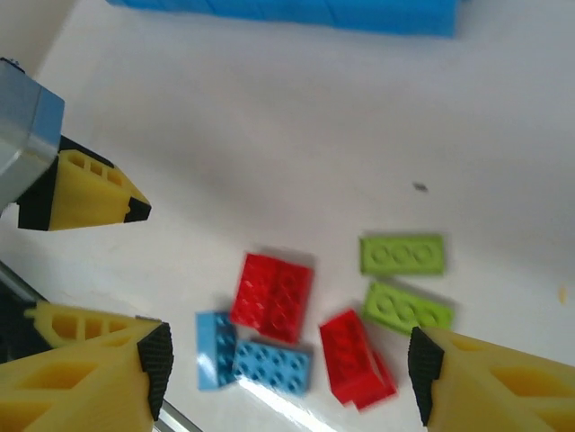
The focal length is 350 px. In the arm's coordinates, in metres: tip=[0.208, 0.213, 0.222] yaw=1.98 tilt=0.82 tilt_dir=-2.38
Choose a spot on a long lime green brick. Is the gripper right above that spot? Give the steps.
Long lime green brick: at (398, 310)
Going straight down, the gripper lands at: (379, 327)
Gap right in the picture ≈ 0.017 m
Gap up in the picture ≈ 0.013 m
Picture right, in the arm's axes = (cos(yaw), sin(yaw)) = (cos(1.98), sin(1.98)) = (-0.398, 0.917)
Picture up, in the arm's axes = (-sin(yaw), cos(yaw)) = (-0.917, -0.398)
Move = gap right × picture right + gap up × picture up = 0.017 × (-0.398, 0.917) + 0.013 × (-0.917, -0.398) = (-0.019, 0.010) m
Goal = tip + move = (0.208, 0.213) + (-0.019, 0.010) = (0.189, 0.223) m
Length of the move = √((-0.019)² + 0.010²) = 0.021 m
Lined up (within 0.02 m)? 0.021 ≥ 0.02, so no
